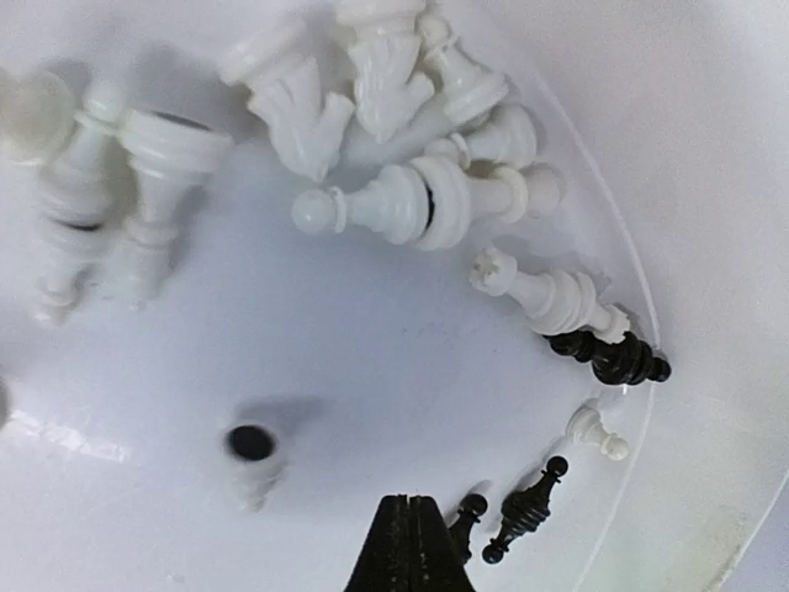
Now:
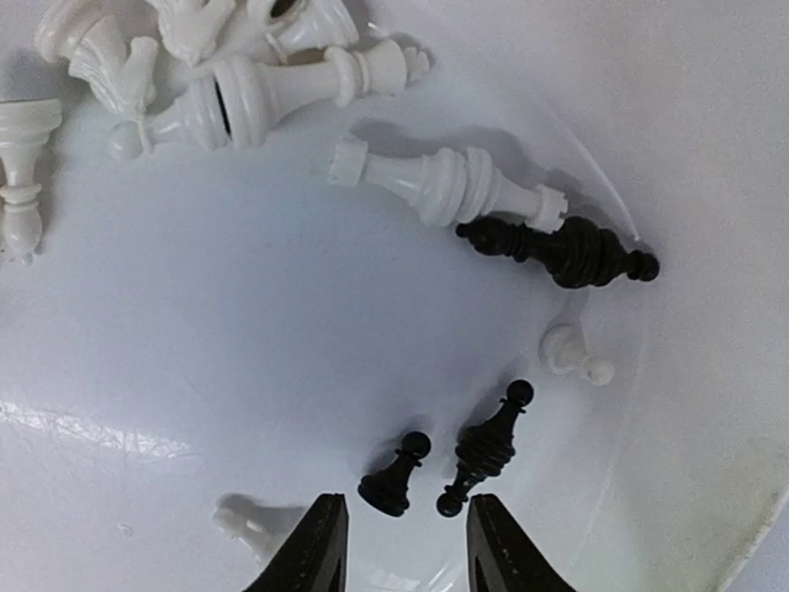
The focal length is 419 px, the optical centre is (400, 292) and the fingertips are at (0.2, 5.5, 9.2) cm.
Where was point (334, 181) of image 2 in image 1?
[482, 288]
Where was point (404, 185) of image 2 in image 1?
[533, 300]
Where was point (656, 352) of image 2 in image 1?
[654, 434]
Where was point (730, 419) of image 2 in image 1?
[706, 490]
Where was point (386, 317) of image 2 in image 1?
[478, 400]
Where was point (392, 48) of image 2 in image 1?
[552, 179]
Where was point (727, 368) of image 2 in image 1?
[704, 450]
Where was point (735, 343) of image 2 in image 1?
[711, 431]
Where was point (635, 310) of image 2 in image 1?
[641, 400]
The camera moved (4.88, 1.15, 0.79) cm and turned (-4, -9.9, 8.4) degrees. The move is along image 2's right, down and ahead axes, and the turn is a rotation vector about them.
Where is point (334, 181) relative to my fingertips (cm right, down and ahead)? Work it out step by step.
Match in image 1: (482, 288)
Lens distortion: small
Without the rotation = (482, 288) rotated by (4, 9.9, -8.4) degrees = (557, 240)
Parallax in x = 557 − 334 = 223 px
Pixels from centre = 557 − 400 = 157 px
Depth = (focal length × move right − pixels from centre × move ahead) / parallax = (419 × 4.88 − 157 × 0.79) / 223 = (2044.72 − 124.03) / 223 = 1920.69 / 223 = 8.6 cm
Right of the camera = (x − centre x) × depth / focal length = (334 − 400) × 8.6 / 419 = -1.4 cm
Down from the camera = (y − centre y) × depth / focal length = (181 − 292) × 8.6 / 419 = -2.3 cm
Offset = (right, down, depth) − fingertips = (-1.4, -2.3, 8.6) − (0.2, 5.5, 9.2) = (-1.6, -7.8, -0.6) cm
Between the fingers? no
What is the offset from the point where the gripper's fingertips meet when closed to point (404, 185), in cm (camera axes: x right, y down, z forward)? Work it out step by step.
Match in image 1: (533, 300)
Lens distortion: small
Without the rotation = (533, 300) rotated by (4, 9.9, -8.4) degrees = (616, 244)
Parallax in x = 616 − 404 = 212 px
Pixels from centre = 616 − 400 = 216 px
Depth = (focal length × move right − pixels from centre × move ahead) / parallax = (419 × 4.88 − 216 × 0.79) / 212 = (2044.72 − 170.64) / 212 = 1874.08 / 212 = 8.8 cm
Right of the camera = (x − centre x) × depth / focal length = (404 − 400) × 8.8 / 419 = 0.1 cm
Down from the camera = (y − centre y) × depth / focal length = (185 − 292) × 8.8 / 419 = -2.2 cm
Offset = (right, down, depth) − fingertips = (0.1, -2.2, 8.8) − (0.2, 5.5, 9.2) = (-0.1, -7.7, -0.4) cm
Between the fingers? no
